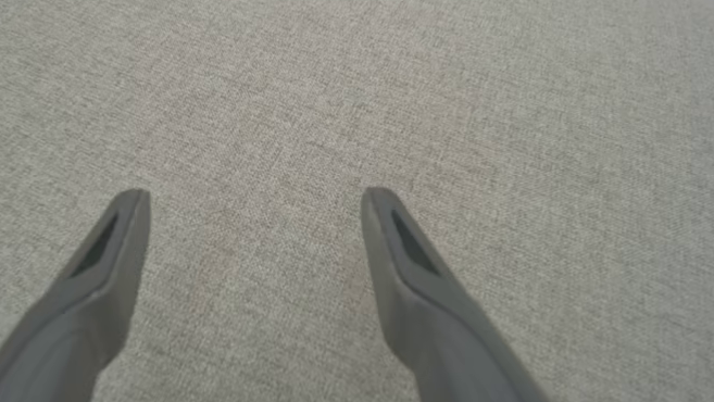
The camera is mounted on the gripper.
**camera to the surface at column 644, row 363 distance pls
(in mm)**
Somewhere near 152 mm.

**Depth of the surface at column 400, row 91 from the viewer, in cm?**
Roughly 19.0 cm from the viewpoint.

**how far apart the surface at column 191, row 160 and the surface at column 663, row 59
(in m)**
Straight line: 0.191 m.

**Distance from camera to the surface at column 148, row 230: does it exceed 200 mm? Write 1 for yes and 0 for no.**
0

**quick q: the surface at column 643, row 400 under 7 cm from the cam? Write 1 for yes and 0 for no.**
0

